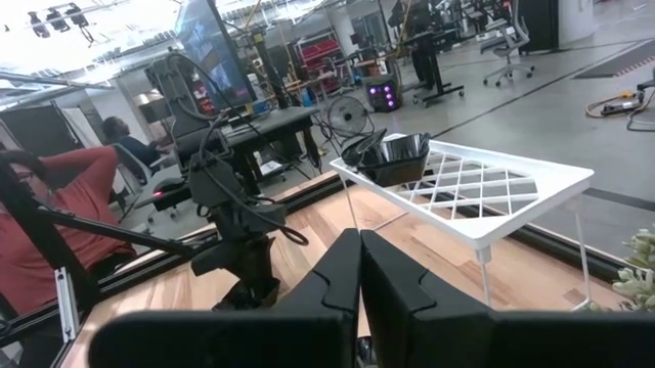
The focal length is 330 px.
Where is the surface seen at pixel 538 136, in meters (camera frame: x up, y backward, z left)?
(0.433, -2.840, -1.816)

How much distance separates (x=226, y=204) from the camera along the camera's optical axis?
0.466 meters

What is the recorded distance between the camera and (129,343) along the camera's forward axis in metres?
0.036

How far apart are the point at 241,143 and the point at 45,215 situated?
2.229 feet

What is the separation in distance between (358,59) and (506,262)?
15.976 ft

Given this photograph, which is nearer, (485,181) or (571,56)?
(485,181)

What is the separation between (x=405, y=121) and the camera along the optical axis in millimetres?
4221

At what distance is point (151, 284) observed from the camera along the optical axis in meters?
0.703

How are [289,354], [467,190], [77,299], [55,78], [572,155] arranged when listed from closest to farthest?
[289,354], [467,190], [77,299], [572,155], [55,78]

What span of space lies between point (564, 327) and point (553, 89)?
4.689 meters

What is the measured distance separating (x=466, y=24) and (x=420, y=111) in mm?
1866

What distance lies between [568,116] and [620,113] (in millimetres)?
362

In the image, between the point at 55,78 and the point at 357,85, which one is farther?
the point at 357,85

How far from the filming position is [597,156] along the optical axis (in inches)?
91.01

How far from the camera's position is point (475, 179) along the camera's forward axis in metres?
0.374

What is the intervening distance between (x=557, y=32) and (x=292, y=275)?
570.2 centimetres

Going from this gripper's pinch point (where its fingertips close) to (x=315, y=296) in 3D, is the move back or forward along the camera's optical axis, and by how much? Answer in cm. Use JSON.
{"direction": "back", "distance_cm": 4.6}

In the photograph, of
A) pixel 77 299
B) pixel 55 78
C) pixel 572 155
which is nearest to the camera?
pixel 77 299

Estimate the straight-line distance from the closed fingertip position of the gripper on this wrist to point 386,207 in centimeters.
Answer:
57.6

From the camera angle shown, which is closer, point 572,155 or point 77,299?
point 77,299

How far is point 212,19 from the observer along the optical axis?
1134 mm

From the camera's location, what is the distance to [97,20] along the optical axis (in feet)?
12.596

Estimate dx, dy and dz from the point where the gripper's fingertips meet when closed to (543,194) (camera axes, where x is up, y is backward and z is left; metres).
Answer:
(0.011, -0.183, -0.181)

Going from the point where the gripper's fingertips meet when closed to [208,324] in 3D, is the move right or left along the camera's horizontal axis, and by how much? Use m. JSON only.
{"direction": "left", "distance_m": 0.023}

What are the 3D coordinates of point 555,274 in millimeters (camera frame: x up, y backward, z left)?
(-106, -396, -274)

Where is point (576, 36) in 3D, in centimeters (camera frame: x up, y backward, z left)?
(215.4, -470.7, -355.8)

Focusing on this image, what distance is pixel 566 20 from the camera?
4.608 metres
